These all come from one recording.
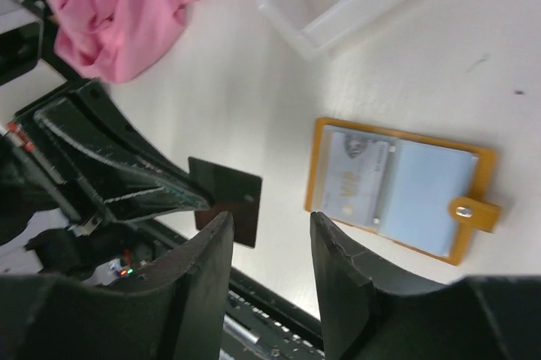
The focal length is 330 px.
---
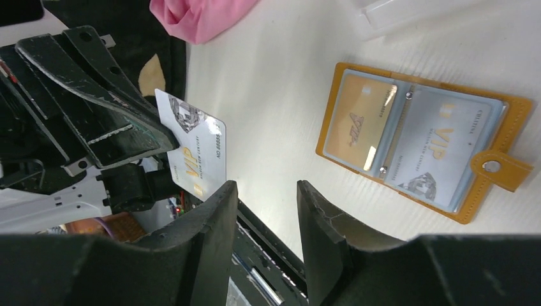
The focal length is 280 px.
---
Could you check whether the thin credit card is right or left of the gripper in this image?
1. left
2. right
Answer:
2. right
